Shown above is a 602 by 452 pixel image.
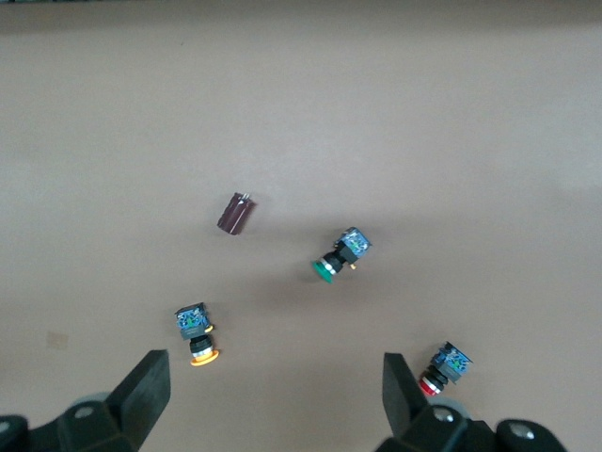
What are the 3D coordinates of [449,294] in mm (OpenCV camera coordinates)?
(207, 95, 517)

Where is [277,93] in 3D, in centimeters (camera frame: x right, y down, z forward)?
(-3.4, -17.9, 48.6)

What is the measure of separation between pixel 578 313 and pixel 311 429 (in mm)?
425

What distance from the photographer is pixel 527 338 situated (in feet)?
1.723

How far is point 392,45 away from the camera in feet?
1.579

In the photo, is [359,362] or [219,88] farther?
[359,362]

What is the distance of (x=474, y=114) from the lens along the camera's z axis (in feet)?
1.612

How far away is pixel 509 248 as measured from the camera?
51.1 centimetres

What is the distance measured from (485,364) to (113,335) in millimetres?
541

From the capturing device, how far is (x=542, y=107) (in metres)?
0.492

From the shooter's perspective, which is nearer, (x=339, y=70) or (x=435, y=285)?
(x=339, y=70)

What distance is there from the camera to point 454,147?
495 mm

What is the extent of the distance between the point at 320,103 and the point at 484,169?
24.4 cm

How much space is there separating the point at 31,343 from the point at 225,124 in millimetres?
418

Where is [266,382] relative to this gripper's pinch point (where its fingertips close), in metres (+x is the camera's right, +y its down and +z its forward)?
(-0.043, 0.166, 0.364)

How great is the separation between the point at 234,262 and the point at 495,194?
14.74 inches

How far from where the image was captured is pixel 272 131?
19.33 inches

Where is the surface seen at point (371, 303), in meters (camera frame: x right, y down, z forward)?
(0.096, 0.108, 0.517)

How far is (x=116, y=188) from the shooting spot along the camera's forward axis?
0.496 m

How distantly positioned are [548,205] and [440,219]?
0.154 m

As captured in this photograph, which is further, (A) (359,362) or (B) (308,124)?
(A) (359,362)

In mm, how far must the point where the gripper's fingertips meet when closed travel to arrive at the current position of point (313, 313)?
360

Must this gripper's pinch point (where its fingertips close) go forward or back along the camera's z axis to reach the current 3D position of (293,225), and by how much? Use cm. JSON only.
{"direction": "forward", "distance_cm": 34.0}

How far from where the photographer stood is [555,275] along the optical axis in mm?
516

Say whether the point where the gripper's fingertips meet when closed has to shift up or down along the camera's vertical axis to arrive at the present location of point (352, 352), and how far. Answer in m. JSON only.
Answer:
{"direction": "down", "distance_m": 0.121}
